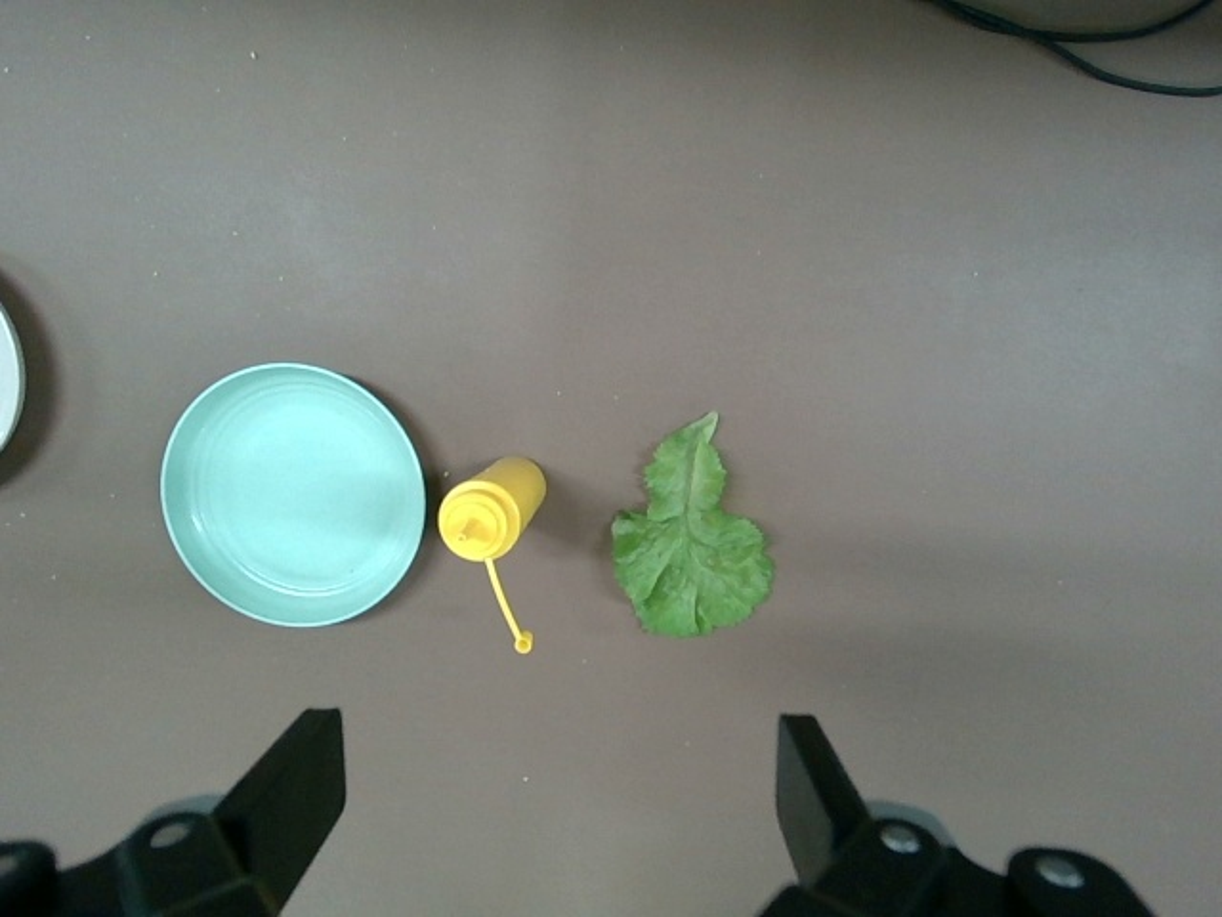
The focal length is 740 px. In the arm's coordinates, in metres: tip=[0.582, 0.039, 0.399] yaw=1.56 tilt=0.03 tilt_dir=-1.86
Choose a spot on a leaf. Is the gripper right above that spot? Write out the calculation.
Leaf: at (694, 564)
Going straight down, the gripper lands at: (612, 484)
Gap right in the picture ≈ 0.061 m
Gap up in the picture ≈ -0.060 m
Picture right, in the arm's axes = (cos(yaw), sin(yaw)) = (cos(1.56), sin(1.56)) = (0.011, 1.000)
Picture up, in the arm's axes = (-sin(yaw), cos(yaw)) = (-1.000, 0.011)
Move = gap right × picture right + gap up × picture up = 0.061 × (0.011, 1.000) + (-0.060) × (-1.000, 0.011) = (0.061, 0.060) m
Goal = tip + move = (0.582, 0.039) + (0.061, 0.060) = (0.643, 0.099) m
Distance to move = √(0.061² + 0.060²) = 0.086 m
Lined up (within 0.02 m)? 0.086 ≥ 0.02, so no
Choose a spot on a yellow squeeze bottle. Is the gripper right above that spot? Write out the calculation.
Yellow squeeze bottle: at (485, 514)
Going straight down, the gripper lands at: (612, 484)
Gap right in the picture ≈ -0.067 m
Gap up in the picture ≈ 0.004 m
Picture right, in the arm's axes = (cos(yaw), sin(yaw)) = (cos(1.56), sin(1.56)) = (0.011, 1.000)
Picture up, in the arm's axes = (-sin(yaw), cos(yaw)) = (-1.000, 0.011)
Move = gap right × picture right + gap up × picture up = -0.067 × (0.011, 1.000) + 0.004 × (-1.000, 0.011) = (-0.005, -0.067) m
Goal = tip + move = (0.582, 0.039) + (-0.005, -0.067) = (0.577, -0.028) m
Distance to move = √((-0.005)² + (-0.067)²) = 0.067 m
Lined up (within 0.02 m)? 0.067 ≥ 0.02, so no
